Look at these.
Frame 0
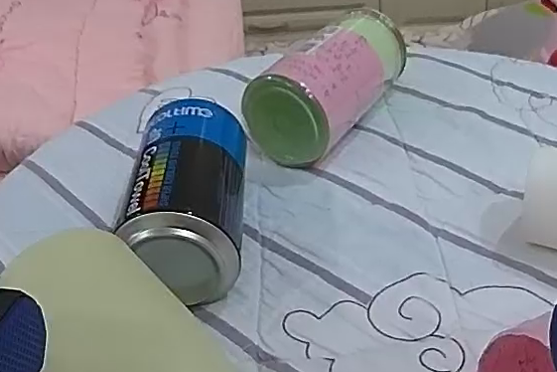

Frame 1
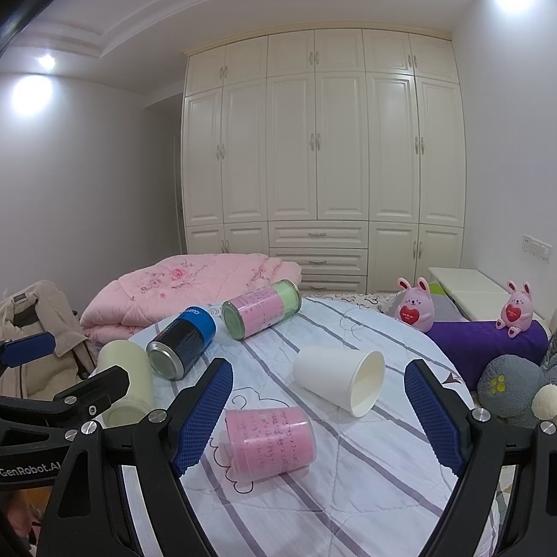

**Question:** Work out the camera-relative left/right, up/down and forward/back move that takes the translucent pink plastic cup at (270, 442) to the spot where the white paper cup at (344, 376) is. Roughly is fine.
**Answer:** 6 centimeters right, 3 centimeters up, 7 centimeters forward.

